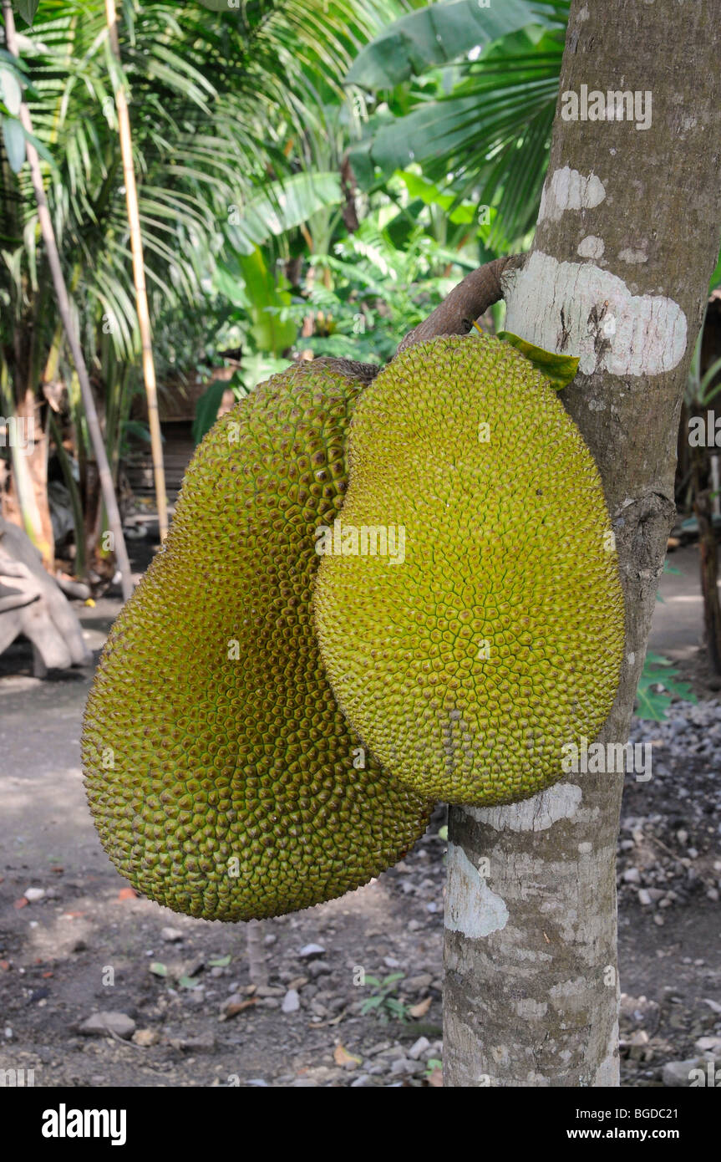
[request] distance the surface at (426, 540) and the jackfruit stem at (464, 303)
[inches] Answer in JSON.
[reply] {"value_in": 9.1}
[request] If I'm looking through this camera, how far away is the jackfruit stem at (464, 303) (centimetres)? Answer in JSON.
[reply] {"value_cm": 107.0}
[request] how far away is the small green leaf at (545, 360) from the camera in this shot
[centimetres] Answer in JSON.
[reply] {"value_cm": 100.5}
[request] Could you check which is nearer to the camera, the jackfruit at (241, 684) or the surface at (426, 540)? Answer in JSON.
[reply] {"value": "surface at (426, 540)"}
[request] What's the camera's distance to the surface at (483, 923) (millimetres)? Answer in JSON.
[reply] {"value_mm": 1093}
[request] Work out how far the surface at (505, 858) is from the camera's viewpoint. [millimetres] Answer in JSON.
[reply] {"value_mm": 1079}
